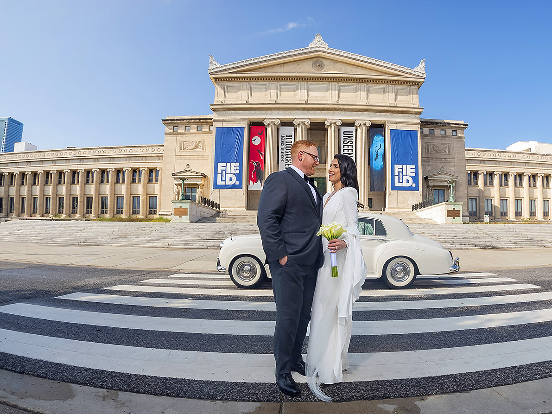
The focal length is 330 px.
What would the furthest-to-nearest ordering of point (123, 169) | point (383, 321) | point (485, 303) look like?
point (123, 169) → point (485, 303) → point (383, 321)

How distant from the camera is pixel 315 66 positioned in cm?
3899

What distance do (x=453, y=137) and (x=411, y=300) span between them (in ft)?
141

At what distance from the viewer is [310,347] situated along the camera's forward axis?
2.71 metres

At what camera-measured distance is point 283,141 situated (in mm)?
36985

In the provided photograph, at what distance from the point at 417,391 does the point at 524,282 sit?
21.6ft

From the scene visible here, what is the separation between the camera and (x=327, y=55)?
3859 centimetres

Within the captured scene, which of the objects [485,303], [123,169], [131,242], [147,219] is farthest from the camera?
[123,169]

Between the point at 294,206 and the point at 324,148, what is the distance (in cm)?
3884

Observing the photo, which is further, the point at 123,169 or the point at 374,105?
the point at 123,169

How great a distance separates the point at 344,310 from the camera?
9.11 feet

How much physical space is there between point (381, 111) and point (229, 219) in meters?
21.4

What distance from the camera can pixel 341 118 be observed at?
37035 millimetres

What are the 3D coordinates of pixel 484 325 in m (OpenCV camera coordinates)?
(2.76, 1.57, 4.04)

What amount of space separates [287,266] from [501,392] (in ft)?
6.42

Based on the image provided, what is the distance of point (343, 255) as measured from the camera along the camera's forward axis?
288 cm

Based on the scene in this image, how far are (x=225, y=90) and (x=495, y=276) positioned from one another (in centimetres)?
3716

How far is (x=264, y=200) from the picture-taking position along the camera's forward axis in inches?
114

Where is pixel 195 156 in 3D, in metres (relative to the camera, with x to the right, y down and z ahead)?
(-10.16, -6.50, 43.64)

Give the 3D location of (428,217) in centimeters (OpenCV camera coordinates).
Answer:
(1460, 95, 2992)

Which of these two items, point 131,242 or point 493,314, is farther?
point 131,242

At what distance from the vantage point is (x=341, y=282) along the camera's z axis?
2.85 m

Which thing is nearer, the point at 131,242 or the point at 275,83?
the point at 131,242
